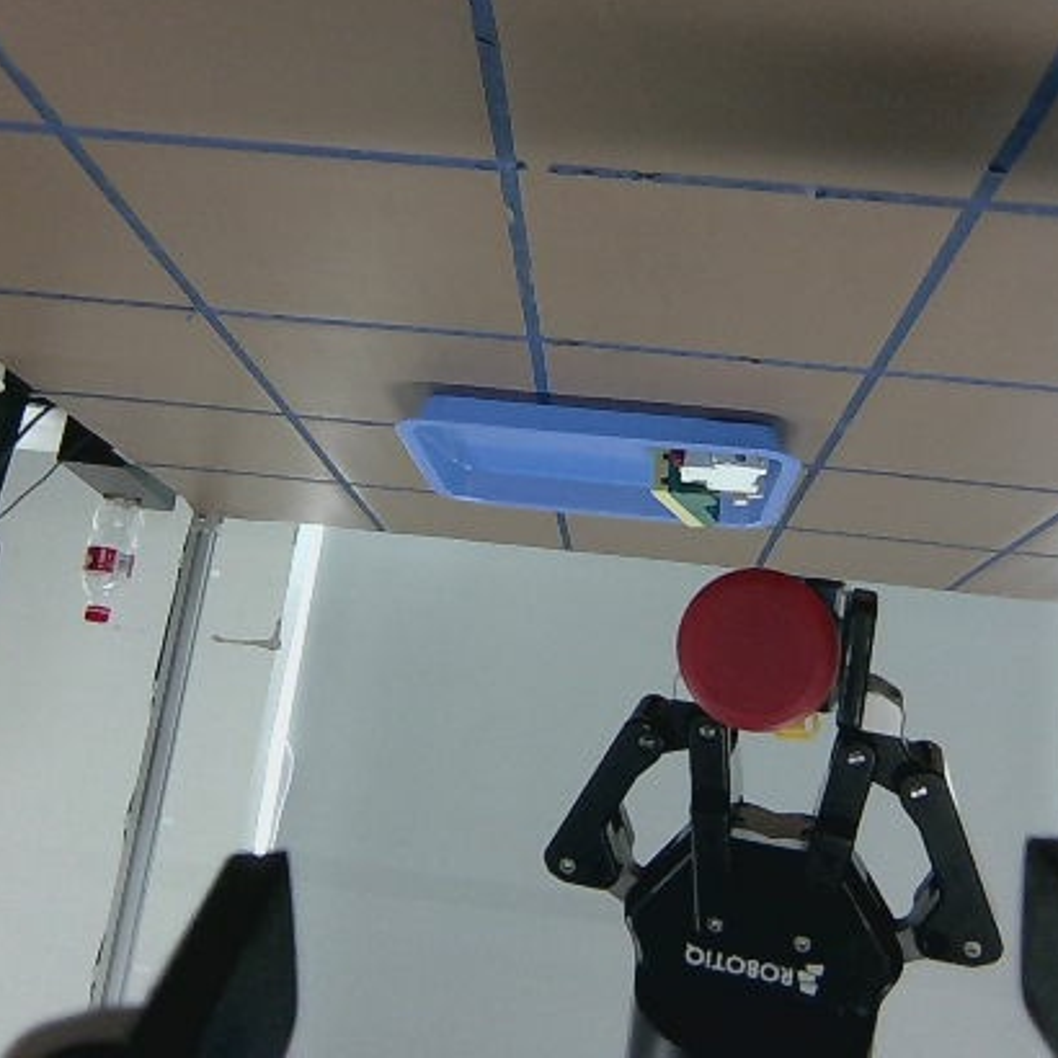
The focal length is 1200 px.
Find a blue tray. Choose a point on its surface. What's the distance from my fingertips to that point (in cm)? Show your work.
Where the fingertips would meet: at (650, 871), depth ≈ 16.0 cm
Blue tray: at (553, 458), depth ≈ 111.4 cm
Forward = object depth - fingertip depth = 111.4 - 16.0 = 95.4 cm
Right of the fingertips ≈ -2.0 cm
Down from the fingertips ≈ -4.0 cm
Distance = sqrt(forward^2 + right^2 + down^2) = sqrt(95.4^2 + (-2.0)^2 + (-4.0)^2) = 95.5 cm
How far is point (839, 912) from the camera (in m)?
0.354
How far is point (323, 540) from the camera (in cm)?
266.4
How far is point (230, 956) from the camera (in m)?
0.120
